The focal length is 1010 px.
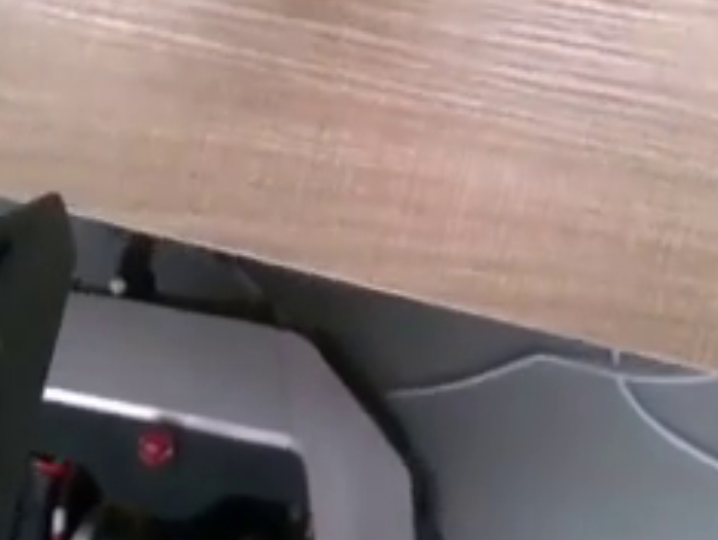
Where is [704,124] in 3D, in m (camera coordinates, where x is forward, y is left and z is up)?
(0.314, -0.108, 0.046)

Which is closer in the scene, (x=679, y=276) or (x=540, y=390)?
(x=679, y=276)

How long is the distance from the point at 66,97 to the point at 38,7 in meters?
0.033

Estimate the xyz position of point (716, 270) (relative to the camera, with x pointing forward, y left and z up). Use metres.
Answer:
(0.312, -0.112, 0.000)

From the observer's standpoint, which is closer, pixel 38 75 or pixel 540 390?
pixel 38 75

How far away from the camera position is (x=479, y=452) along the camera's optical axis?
1.052 meters

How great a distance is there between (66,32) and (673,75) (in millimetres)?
203

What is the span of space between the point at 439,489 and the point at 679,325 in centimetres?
77.8

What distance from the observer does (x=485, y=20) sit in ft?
1.067

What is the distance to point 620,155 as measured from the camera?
318mm

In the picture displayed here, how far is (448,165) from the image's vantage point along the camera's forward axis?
0.327 m

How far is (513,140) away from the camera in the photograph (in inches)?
12.74

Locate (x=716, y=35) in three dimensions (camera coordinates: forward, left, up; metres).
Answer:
(0.314, -0.112, 0.074)

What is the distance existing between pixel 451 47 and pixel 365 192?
0.179ft

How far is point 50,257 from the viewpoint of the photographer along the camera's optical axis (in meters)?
0.115

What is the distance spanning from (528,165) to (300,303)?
77.2 centimetres

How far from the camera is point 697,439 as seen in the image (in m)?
1.012

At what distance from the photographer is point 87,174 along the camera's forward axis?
34.6 centimetres

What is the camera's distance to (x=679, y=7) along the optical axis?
0.316 metres

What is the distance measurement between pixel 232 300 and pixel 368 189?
780mm
